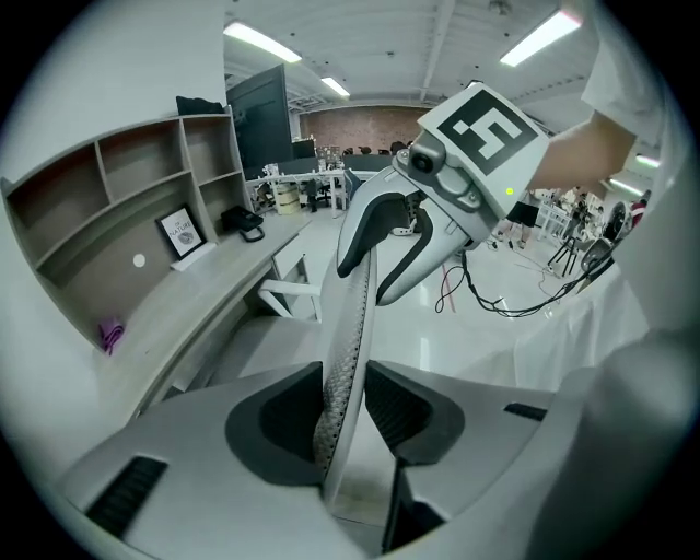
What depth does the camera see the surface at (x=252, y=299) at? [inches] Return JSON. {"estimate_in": 33.0}
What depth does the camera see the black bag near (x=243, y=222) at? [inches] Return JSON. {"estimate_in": 27.2}
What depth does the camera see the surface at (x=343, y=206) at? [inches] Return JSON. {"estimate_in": 117.1}
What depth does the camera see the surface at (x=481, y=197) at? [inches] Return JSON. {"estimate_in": 3.8}
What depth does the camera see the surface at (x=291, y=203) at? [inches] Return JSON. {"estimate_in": 117.0}
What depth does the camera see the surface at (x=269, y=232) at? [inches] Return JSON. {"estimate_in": 26.7}
